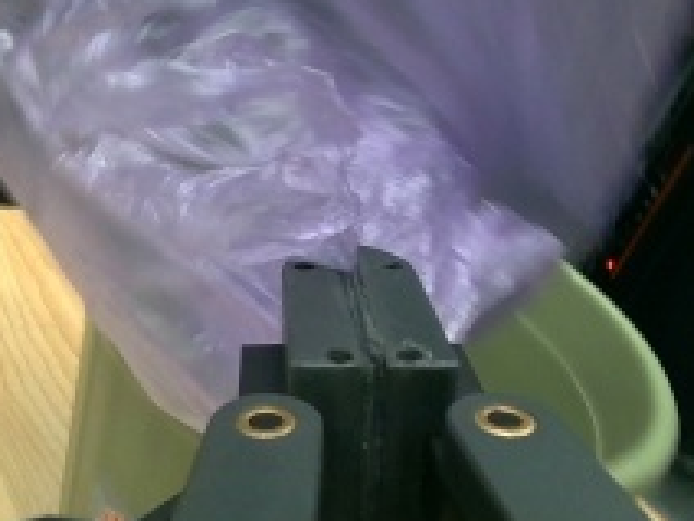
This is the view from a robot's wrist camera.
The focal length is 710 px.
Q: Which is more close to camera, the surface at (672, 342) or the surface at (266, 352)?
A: The surface at (266, 352) is closer.
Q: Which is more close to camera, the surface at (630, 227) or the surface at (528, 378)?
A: The surface at (528, 378) is closer.
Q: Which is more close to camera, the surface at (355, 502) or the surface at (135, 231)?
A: The surface at (355, 502) is closer.
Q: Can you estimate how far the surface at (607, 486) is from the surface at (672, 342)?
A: Roughly 79 in in a straight line.
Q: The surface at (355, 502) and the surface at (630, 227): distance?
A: That's roughly 86 in.
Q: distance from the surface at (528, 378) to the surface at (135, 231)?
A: roughly 9 in
